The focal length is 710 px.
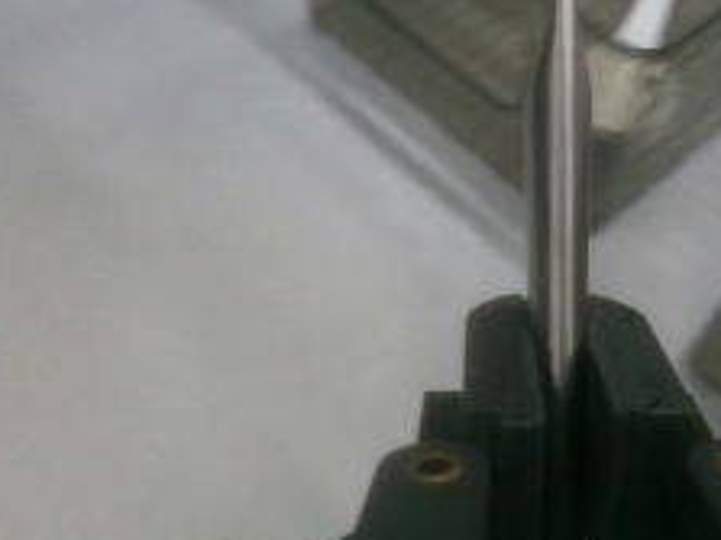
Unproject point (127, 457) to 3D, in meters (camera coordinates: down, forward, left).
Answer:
(0.050, 0.197, 0.060)

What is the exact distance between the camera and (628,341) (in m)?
0.08

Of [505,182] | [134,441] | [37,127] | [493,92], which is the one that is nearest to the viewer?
[134,441]

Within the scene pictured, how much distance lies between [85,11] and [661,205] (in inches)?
9.20

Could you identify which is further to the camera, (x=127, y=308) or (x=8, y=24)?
(x=8, y=24)

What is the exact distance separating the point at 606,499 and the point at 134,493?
149mm

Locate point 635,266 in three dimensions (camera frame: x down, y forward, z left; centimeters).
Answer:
(-0.1, 22.5, -9.2)

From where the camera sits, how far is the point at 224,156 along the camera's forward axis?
10.10 inches

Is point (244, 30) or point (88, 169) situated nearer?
point (88, 169)

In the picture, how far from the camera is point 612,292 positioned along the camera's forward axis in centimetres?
21.9

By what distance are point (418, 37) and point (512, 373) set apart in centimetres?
18.1

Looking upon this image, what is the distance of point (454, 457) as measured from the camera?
0.226 ft

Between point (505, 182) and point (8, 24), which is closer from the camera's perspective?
point (505, 182)

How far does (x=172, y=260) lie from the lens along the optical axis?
0.23 m

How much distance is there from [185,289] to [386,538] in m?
0.18

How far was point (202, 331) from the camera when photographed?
218mm

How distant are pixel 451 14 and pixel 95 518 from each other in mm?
205

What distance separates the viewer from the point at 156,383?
8.21 inches

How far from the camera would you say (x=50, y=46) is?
289 mm

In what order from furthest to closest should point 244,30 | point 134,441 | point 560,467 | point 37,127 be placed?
point 244,30
point 37,127
point 134,441
point 560,467

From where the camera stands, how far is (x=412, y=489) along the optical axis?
0.07 m

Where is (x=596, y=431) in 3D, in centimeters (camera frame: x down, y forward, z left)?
(1.9, 7.7, -2.7)

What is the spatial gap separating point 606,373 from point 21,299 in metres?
0.20
